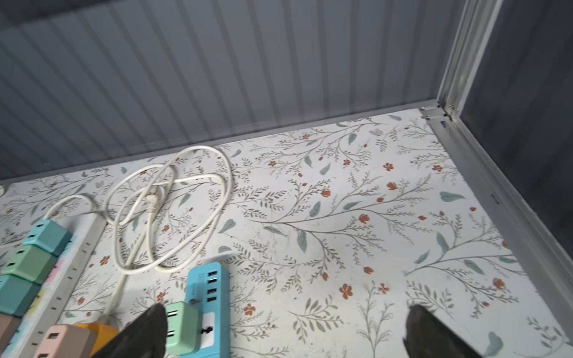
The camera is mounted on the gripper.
The camera depth at the spot at [515, 268] is 28.8 centimetres.
The blue plastic strip @ [198, 283] appears at a camera distance of 32.6 centimetres.
Along the camera's viewing axis, the spot at [290, 43] is 44.0 centimetres out.
Comparing the spot at [79, 29] with the spot at [356, 276], the nearer to the camera is the spot at [356, 276].
The spot at [193, 108] lies at roughly 52.8 centimetres from the camera.
The distance between the lens and the spot at [267, 242] is 37.8 centimetres.
The camera is separated from the spot at [69, 249] by 40.6 centimetres.
